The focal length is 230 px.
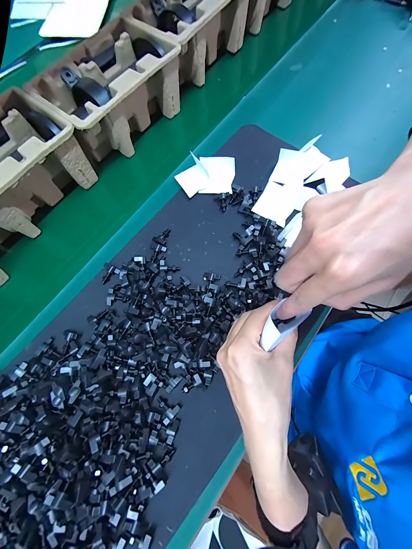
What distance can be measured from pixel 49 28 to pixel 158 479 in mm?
947

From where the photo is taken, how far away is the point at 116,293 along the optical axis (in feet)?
1.130

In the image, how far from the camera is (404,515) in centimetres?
15.8

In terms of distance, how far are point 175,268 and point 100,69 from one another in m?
0.378

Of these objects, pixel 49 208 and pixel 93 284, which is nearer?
pixel 93 284

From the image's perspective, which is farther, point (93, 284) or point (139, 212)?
point (139, 212)

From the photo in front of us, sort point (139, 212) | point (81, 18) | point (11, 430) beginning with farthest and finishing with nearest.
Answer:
point (81, 18) > point (139, 212) > point (11, 430)

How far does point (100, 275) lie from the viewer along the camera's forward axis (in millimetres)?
355

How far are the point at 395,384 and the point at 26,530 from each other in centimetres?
39.5

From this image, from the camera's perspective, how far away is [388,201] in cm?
13.9

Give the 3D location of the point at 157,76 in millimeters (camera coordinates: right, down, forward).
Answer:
(-83, -336, 387)

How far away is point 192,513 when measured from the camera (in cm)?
27.3

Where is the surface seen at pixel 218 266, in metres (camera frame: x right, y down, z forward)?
(0.019, -0.012, 0.360)

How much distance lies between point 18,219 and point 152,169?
0.898 ft

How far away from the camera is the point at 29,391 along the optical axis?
0.932ft

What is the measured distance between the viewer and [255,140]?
1.420 feet

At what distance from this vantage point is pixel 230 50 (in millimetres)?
512

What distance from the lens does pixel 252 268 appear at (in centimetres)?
34.5

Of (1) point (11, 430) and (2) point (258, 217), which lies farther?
(2) point (258, 217)

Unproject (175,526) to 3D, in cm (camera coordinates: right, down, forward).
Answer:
(-3.5, 29.4, 26.5)

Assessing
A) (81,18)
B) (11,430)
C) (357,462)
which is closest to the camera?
(357,462)

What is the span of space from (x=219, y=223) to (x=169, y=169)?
0.838ft

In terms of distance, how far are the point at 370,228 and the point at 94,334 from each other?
33.8 centimetres
